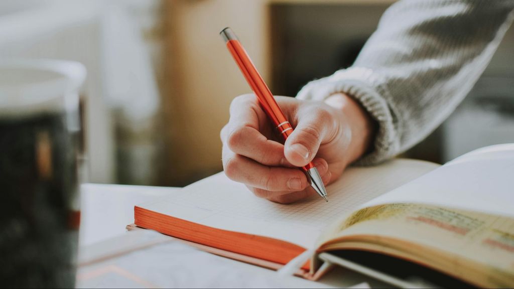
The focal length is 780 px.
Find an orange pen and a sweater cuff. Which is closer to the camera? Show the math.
Orange pen: at (269, 103), depth ≈ 51.6 cm
Sweater cuff: at (367, 99), depth ≈ 59.9 cm
Compare the depths: 51.6 < 59.9
Answer: orange pen
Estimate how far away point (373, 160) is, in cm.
59.5
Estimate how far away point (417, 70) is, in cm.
64.2
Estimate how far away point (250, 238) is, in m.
0.437
